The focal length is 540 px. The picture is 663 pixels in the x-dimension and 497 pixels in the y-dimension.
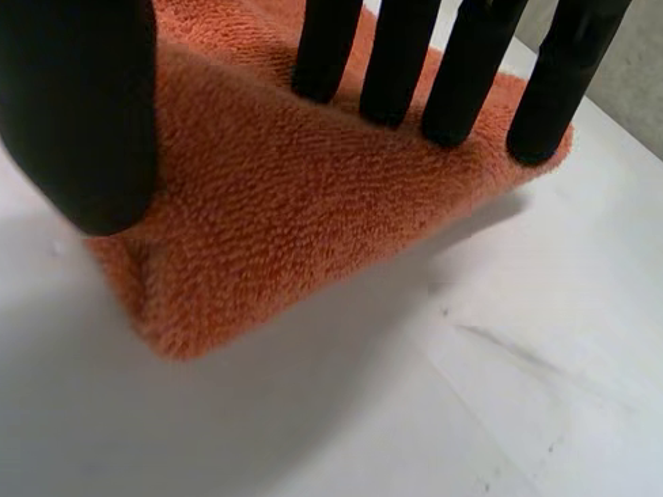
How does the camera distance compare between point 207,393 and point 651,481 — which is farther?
point 651,481

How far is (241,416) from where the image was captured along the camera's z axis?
13.7 cm

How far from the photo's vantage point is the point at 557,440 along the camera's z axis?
17.0 cm

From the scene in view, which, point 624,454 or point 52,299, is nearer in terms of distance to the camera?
point 52,299

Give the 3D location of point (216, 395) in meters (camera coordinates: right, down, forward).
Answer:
(-0.029, 0.037, 0.137)

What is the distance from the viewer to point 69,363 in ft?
0.43

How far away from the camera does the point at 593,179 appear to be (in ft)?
1.18

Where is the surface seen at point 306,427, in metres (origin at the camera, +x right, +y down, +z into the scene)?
(-0.006, 0.046, 0.142)

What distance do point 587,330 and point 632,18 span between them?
0.49 m

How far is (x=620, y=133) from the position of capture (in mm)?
552

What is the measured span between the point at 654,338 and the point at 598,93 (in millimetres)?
444

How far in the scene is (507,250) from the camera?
0.749 ft

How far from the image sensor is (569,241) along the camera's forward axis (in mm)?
262

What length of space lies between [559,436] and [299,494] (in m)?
0.09

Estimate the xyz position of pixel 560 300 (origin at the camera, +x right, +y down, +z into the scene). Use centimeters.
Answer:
(9.5, 2.1, 22.2)

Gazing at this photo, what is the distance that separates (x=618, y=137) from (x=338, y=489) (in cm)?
51.6

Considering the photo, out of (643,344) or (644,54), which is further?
(644,54)

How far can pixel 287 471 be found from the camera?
13.3 cm

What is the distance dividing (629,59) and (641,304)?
426 millimetres

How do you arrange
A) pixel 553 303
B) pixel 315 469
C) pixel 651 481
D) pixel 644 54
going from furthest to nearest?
pixel 644 54, pixel 553 303, pixel 651 481, pixel 315 469

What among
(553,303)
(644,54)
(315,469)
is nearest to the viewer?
(315,469)

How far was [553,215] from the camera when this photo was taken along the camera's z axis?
0.28 m
